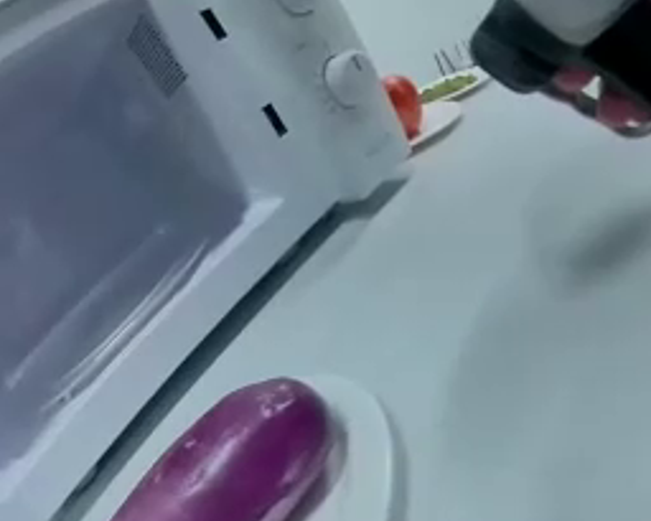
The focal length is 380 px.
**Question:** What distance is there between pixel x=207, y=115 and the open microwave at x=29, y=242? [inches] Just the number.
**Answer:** 11.6

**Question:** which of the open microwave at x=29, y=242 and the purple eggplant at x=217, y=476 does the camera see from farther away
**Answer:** open microwave

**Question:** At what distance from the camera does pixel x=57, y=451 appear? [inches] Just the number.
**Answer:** 7.4

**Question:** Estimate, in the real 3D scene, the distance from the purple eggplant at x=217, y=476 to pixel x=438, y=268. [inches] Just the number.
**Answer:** 6.3

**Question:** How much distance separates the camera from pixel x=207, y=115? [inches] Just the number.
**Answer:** 11.2

